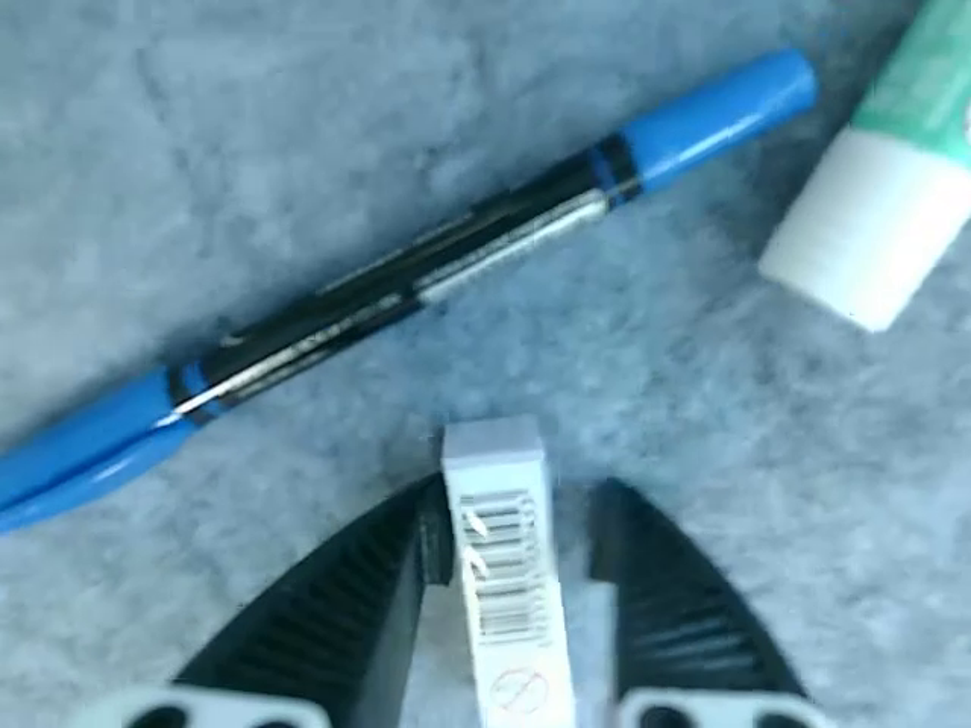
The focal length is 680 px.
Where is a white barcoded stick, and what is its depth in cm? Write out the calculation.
Pixel: (493, 584)
Opposite edges: (462, 583), (555, 570)
Span in the image = √((555 - 462)² + (583 - 570)²) = 94 px
Actual span ≈ 1.5 cm
Distance = focal length × actual span / span in the image = 680 × 1.5 / 94 = 10.9 cm
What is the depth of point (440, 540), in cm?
11.1
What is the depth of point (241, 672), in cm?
8.0
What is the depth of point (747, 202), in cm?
10.3
